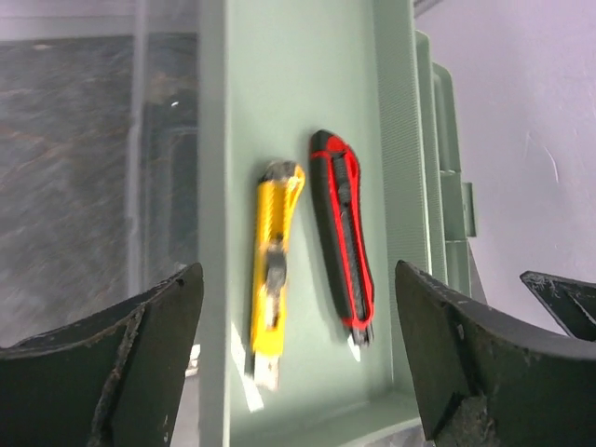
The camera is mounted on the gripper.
### So is pixel (171,109) further from the camera than 7.1 in, would you say? Return a boolean.
true

### Estimate how far pixel (449,74) lies from pixel (440,375) in the physical scene. Report lengths in inches. Use a full sentence.
The segment joining pixel (440,375) and pixel (449,74) has a length of 22.0 in.

### Give me the depth of pixel (56,284). Report lengths in inches. Use a full sentence.
Looking through the camera, pixel (56,284) is about 12.9 in away.

### Distance between pixel (56,284) and pixel (95,133) please
Report lengths in inches. Use a full sentence.
As the crow flies, pixel (56,284) to pixel (95,133) is 5.9 in.

### distance from camera to pixel (449,74) (inches)? Use a full sentence.
The estimated depth of pixel (449,74) from the camera is 21.7 in.

